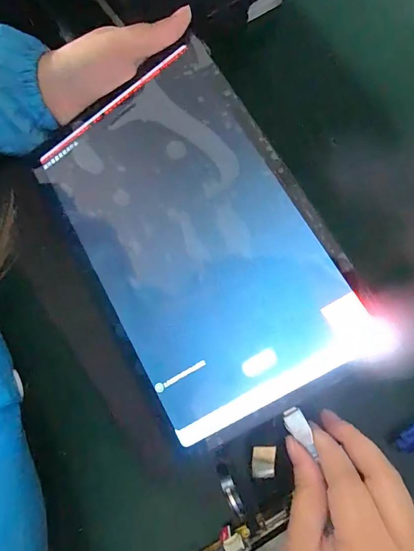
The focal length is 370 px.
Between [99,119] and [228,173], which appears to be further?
[99,119]

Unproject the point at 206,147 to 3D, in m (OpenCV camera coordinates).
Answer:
(0.000, -0.084, 0.231)

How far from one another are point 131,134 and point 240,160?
0.261 feet

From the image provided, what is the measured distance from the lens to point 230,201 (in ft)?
0.741

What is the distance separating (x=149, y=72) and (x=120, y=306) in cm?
16.2

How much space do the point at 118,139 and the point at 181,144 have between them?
0.152ft

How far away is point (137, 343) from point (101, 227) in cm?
8.2

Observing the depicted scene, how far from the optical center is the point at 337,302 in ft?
0.688

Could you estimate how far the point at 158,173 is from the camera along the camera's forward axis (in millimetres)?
239

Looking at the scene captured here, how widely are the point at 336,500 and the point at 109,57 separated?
0.945 ft

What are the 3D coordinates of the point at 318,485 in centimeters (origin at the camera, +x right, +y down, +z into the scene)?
(5.9, 11.0, 20.6)

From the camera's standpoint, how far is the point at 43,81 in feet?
0.794

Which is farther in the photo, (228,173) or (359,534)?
(228,173)

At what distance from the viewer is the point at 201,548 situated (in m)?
0.245

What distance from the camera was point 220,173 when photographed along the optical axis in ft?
0.746

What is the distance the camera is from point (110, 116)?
25.1 cm

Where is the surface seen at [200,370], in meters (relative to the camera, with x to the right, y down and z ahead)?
(-0.004, 0.057, 0.232)

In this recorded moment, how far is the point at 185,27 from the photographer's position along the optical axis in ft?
0.762

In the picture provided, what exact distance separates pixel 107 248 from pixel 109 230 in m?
0.013

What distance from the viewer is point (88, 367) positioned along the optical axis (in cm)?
25.0

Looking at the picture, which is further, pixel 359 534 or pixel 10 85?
pixel 10 85

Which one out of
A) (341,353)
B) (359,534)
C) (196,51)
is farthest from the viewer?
(196,51)

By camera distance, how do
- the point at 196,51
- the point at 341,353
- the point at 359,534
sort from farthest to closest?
the point at 196,51 → the point at 341,353 → the point at 359,534
